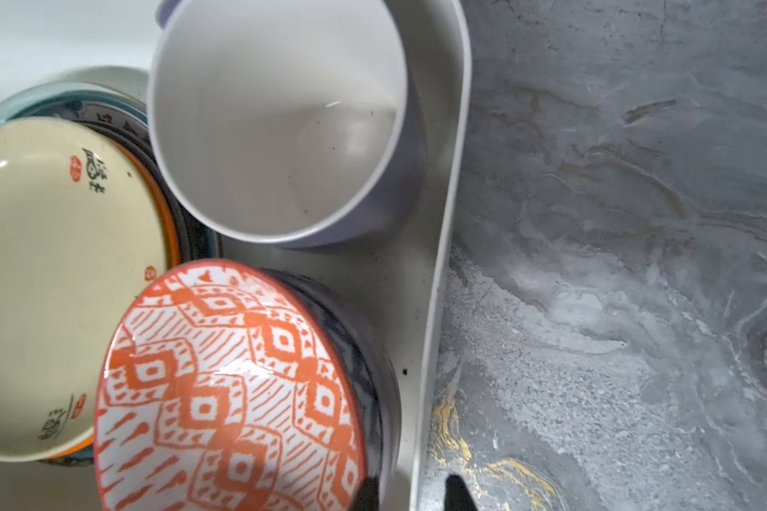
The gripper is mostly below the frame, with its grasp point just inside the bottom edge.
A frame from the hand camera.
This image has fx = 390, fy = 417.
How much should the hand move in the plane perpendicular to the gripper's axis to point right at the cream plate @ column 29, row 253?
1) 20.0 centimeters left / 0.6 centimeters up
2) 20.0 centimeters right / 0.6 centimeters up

1

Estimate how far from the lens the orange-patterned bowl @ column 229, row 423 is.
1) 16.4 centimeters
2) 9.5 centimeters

1

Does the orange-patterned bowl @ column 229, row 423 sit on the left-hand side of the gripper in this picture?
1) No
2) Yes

2

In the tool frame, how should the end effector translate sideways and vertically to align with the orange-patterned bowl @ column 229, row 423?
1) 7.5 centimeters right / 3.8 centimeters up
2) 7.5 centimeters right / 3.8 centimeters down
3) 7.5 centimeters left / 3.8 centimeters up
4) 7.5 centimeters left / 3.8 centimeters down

4

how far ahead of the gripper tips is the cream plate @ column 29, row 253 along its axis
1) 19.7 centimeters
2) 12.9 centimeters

2

